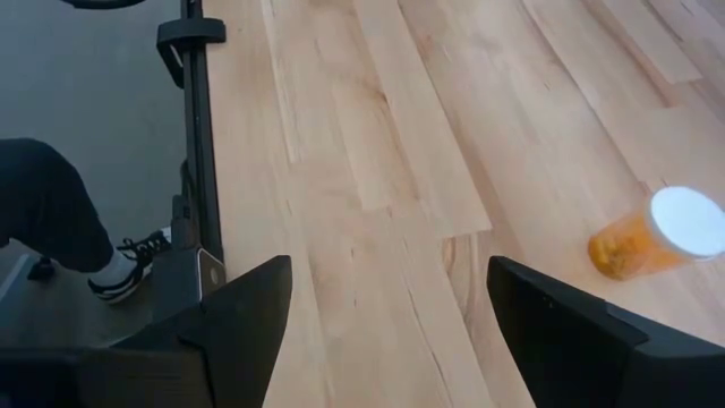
Would shifting the gripper to the right, as the camera sees it, shrink its sideways misalignment with the white cap @ [685, 214]?
yes
As the wrist camera sees it, which direction, left or right, brings the gripper toward contact with the white cap @ [685, 214]?
right
